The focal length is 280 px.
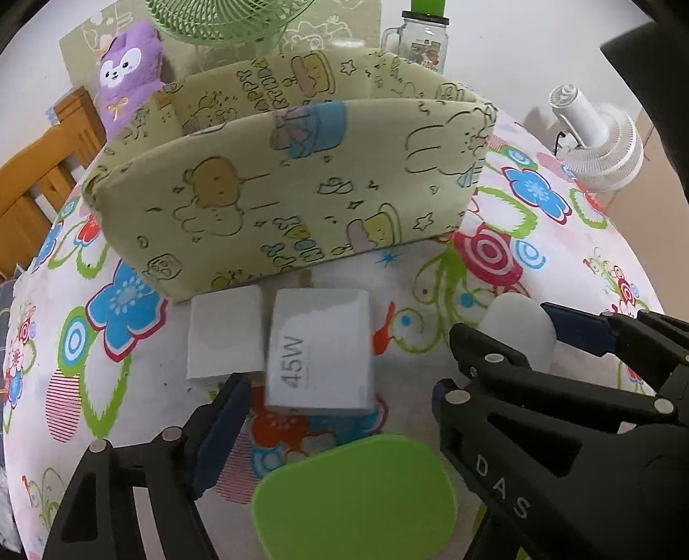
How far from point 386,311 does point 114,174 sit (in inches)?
5.76

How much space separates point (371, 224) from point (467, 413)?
0.350ft

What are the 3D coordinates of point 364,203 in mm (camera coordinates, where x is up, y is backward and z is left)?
(37, -132, -9)

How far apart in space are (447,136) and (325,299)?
9.5cm

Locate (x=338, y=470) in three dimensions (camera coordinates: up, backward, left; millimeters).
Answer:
(-82, -102, 2)

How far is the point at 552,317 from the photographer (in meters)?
0.122

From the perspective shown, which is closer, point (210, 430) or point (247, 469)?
point (210, 430)

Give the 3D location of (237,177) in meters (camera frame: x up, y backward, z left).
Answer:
(0.039, -0.097, 0.040)

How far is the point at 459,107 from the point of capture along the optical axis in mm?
100

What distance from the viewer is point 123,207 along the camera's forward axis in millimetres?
84

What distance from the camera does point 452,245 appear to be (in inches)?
7.14

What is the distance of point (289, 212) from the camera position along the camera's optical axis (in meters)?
0.123

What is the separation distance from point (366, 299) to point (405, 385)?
0.155ft

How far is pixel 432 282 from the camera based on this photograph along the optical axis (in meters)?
0.164

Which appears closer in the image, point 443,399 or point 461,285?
point 443,399

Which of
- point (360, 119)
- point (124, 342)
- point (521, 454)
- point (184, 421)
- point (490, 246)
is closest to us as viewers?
point (521, 454)

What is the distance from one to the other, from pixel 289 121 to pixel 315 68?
15.5cm

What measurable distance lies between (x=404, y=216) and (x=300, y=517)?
0.517ft

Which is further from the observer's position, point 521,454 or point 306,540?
point 306,540

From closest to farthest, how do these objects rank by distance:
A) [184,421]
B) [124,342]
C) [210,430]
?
1. [210,430]
2. [184,421]
3. [124,342]

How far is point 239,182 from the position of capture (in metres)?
0.099

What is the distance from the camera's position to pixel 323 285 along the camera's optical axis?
0.532 feet

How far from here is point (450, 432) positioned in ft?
0.214
